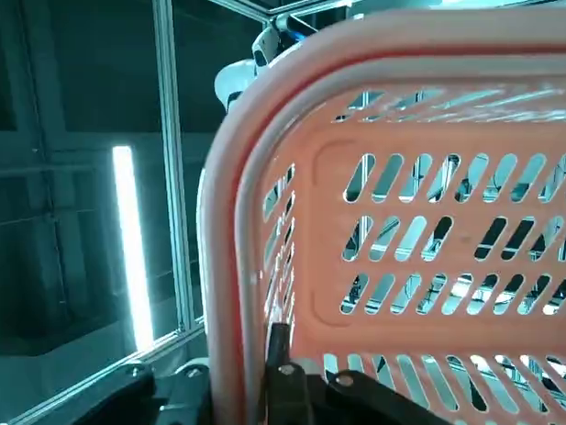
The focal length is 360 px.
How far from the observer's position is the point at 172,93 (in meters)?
1.057

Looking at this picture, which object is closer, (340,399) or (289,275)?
(340,399)

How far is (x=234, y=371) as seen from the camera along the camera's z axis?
0.100 metres

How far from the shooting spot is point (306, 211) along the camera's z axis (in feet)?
0.758

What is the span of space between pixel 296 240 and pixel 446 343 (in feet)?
0.423

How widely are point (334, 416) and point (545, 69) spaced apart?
0.101 meters

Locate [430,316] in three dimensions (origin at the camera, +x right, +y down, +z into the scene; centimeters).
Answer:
(10.5, 7.3, 24.9)

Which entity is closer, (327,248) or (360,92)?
(360,92)

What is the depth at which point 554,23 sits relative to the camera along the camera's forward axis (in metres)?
0.075

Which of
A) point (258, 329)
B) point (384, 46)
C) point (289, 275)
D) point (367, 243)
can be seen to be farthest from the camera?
point (367, 243)

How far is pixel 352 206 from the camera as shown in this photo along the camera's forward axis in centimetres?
23.6

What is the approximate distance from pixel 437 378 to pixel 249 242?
0.621ft

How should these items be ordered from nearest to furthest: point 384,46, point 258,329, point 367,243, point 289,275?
1. point 384,46
2. point 258,329
3. point 289,275
4. point 367,243

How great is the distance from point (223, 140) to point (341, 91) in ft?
0.102

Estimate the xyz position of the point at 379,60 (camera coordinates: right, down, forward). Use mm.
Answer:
(22, -35, 81)

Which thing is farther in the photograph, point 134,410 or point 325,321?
point 325,321

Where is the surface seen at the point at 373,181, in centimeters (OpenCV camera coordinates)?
(5.9, -2.0, 22.8)

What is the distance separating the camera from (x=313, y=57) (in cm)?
8.1

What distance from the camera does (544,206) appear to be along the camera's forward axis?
222mm

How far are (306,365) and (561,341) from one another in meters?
0.175

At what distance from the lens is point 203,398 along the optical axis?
9.3 cm

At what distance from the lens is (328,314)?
0.252 m

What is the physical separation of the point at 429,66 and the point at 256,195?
0.051m
